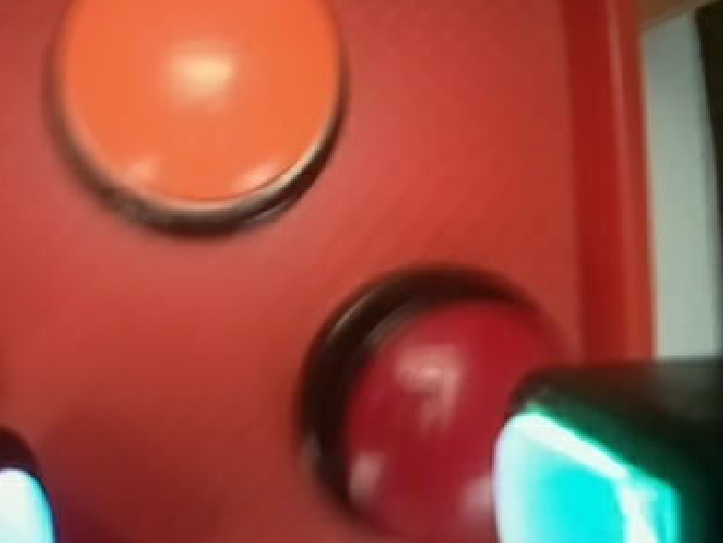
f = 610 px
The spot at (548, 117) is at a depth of 215 millimeters.
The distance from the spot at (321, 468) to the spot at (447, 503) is 37 millimeters.
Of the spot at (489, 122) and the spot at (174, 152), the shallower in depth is the spot at (174, 152).
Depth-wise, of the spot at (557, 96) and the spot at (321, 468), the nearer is the spot at (321, 468).
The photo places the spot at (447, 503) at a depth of 175 millimeters.
